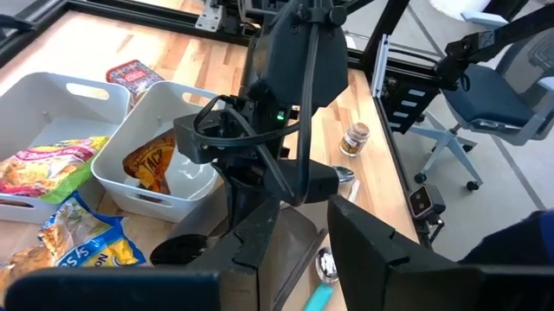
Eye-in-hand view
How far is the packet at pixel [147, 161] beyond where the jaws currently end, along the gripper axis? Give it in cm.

approx. 20.8 cm

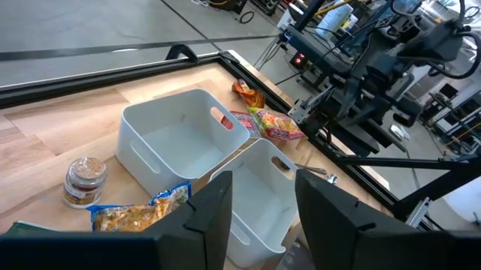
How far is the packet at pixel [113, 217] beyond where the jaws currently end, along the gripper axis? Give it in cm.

approx. 10.4 cm

